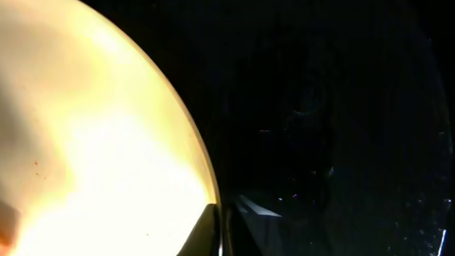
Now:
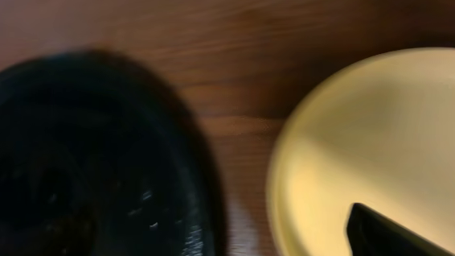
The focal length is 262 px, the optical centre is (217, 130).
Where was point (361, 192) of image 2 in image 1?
out of view
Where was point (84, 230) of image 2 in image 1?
on the gripper
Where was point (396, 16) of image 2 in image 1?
out of view
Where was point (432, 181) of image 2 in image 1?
out of view
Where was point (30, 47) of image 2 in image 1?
out of view
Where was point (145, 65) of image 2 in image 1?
out of view
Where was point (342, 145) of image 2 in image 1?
out of view
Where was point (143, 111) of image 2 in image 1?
out of view
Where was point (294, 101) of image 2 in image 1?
out of view
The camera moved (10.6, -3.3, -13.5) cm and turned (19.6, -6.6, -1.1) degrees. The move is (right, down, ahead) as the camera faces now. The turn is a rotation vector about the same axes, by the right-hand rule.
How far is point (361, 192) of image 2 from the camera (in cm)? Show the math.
In image 1: out of view, so can't triangulate
Estimated depth ≈ 18.4 cm
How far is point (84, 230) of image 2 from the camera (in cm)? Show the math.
In image 1: it moves with the camera, so can't triangulate
Estimated depth ≈ 9.0 cm
